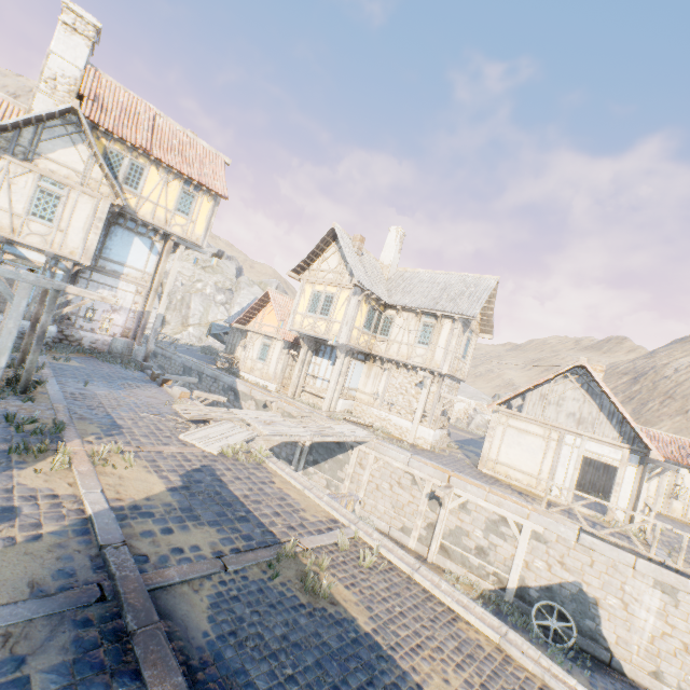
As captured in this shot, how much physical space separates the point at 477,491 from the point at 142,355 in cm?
1728

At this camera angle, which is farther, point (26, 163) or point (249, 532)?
point (26, 163)

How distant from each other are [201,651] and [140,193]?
18760 mm

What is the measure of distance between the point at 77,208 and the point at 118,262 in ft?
9.35

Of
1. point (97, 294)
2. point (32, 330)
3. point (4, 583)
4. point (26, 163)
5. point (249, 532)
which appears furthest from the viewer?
point (26, 163)

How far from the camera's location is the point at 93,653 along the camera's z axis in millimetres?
3086

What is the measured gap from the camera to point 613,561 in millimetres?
10633

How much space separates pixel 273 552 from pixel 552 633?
37.0 feet

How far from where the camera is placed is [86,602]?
356 centimetres

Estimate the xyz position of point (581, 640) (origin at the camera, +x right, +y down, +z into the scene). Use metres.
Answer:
(7.26, 9.08, 10.59)

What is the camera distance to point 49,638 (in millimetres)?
3102

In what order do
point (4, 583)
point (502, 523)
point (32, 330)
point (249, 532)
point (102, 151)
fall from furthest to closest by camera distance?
point (102, 151) > point (502, 523) > point (32, 330) > point (249, 532) > point (4, 583)

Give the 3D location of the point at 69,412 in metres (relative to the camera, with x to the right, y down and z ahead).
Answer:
(-6.68, 1.63, 8.37)

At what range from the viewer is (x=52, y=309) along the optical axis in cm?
893

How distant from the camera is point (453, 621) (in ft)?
16.4

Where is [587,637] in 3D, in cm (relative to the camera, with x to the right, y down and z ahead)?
(745, 901, 1062)

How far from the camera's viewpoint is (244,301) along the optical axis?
5241 centimetres

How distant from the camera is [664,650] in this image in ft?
31.9

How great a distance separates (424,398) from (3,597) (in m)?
16.6

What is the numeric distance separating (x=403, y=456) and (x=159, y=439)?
9.72 meters

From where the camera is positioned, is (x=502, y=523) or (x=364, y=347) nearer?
(x=502, y=523)

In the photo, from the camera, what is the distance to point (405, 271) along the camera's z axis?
878 inches

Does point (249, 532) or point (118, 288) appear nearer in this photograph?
point (249, 532)
